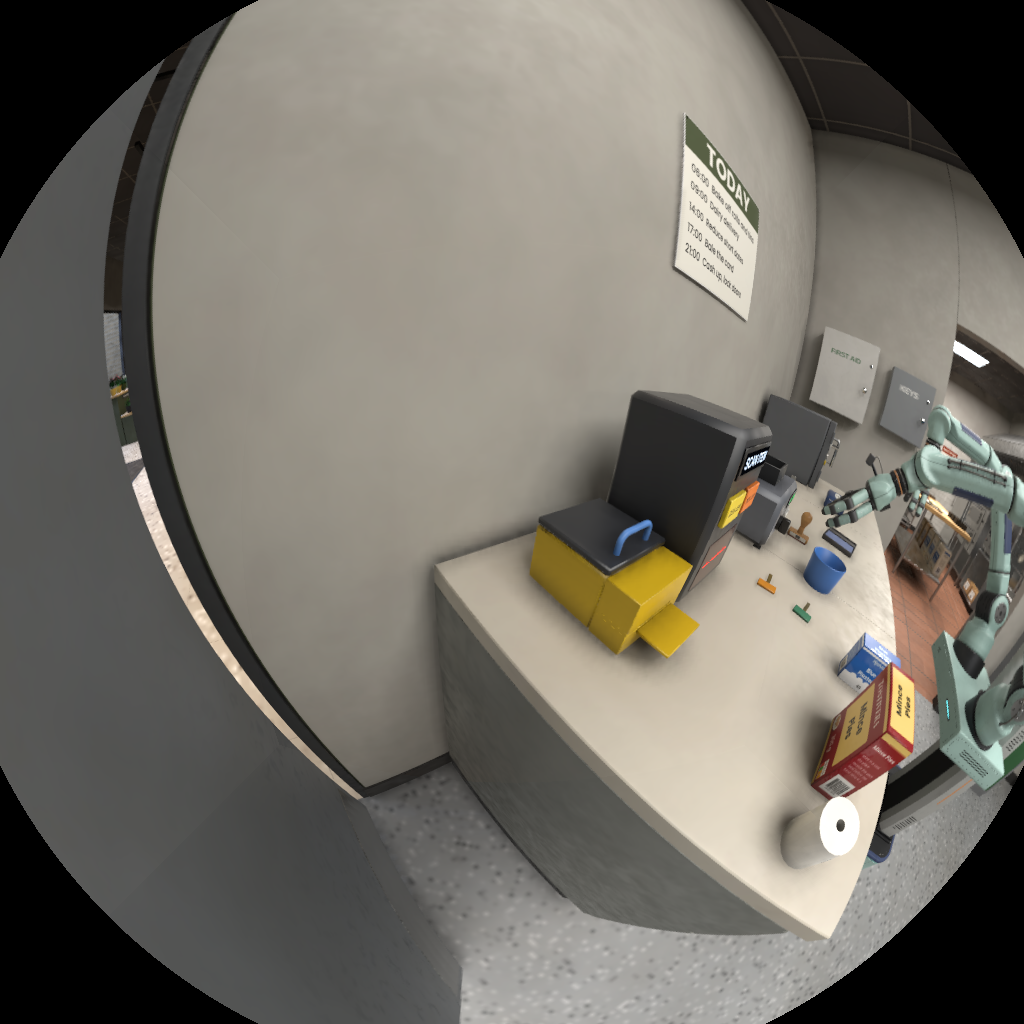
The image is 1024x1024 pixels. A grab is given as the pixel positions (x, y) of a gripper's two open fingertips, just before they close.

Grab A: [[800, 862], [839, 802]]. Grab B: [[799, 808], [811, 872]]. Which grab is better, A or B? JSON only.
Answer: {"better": "B", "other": "blocked"}

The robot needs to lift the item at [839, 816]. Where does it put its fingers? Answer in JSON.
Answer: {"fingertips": [[811, 800], [822, 870]]}

